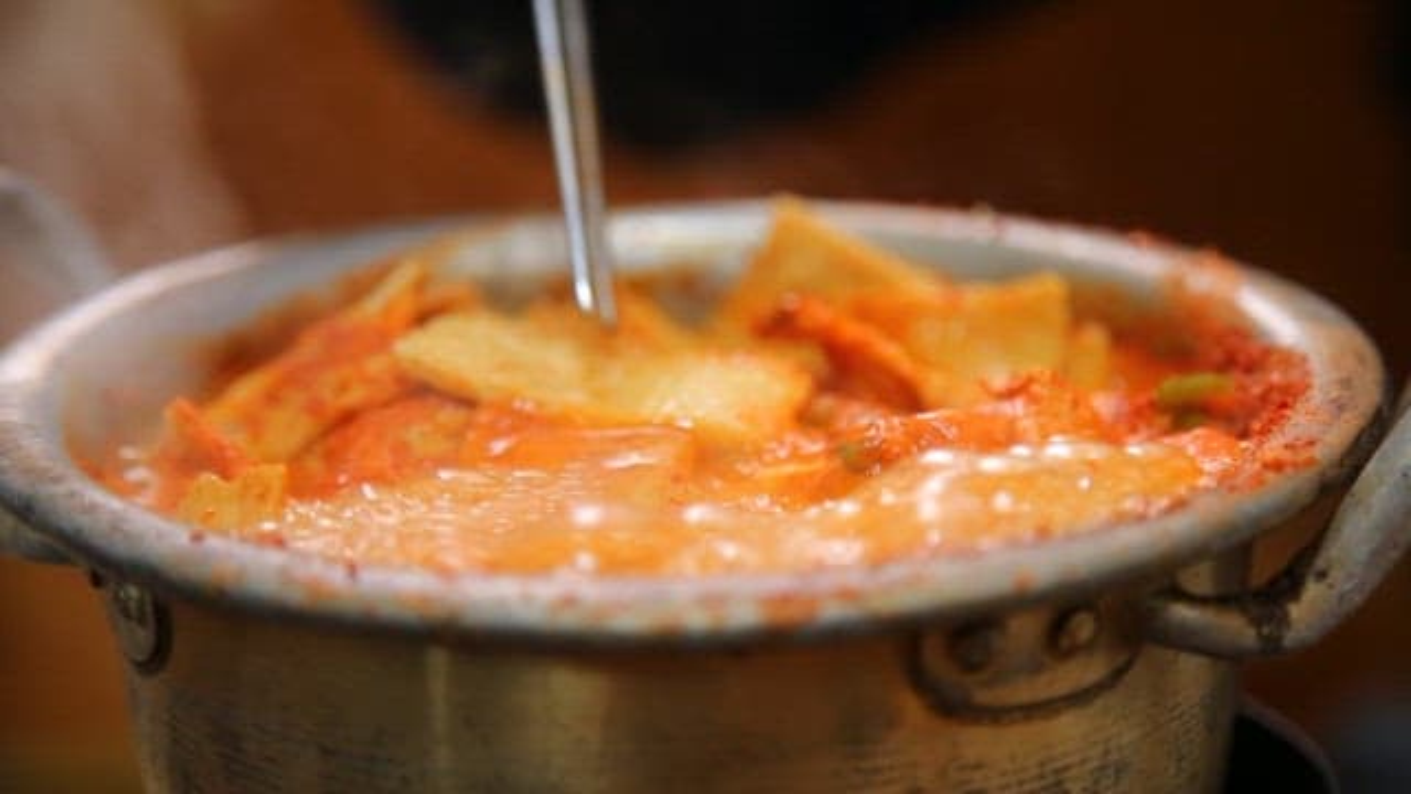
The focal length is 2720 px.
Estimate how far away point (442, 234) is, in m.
0.485
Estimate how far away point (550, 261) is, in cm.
49.0
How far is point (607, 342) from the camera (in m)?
0.437
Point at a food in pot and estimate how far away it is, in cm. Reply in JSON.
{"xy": [722, 422], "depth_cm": 38.9}
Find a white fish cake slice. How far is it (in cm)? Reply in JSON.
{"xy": [602, 378], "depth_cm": 41.6}
